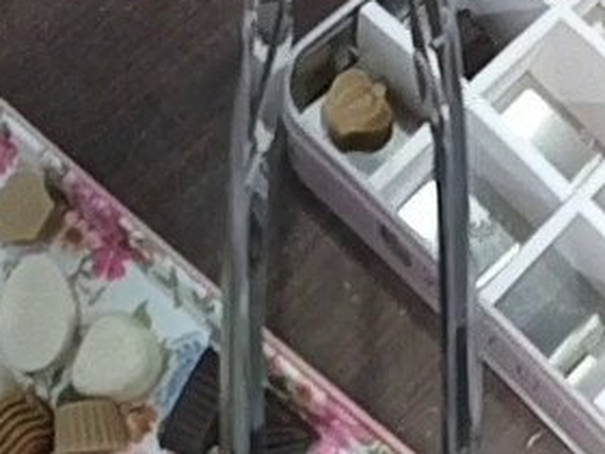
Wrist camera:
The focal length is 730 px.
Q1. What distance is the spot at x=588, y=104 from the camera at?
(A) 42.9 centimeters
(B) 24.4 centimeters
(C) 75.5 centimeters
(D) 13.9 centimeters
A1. B

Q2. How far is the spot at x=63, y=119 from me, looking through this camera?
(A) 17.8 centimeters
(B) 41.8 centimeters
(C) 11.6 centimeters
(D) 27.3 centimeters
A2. D

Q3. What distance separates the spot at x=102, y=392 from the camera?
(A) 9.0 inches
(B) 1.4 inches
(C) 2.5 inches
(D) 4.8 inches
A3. A

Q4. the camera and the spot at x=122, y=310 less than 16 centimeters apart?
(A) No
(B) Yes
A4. A

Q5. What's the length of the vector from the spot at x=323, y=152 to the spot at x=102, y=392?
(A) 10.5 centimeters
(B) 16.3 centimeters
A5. A

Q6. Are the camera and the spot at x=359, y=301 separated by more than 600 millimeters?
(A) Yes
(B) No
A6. B

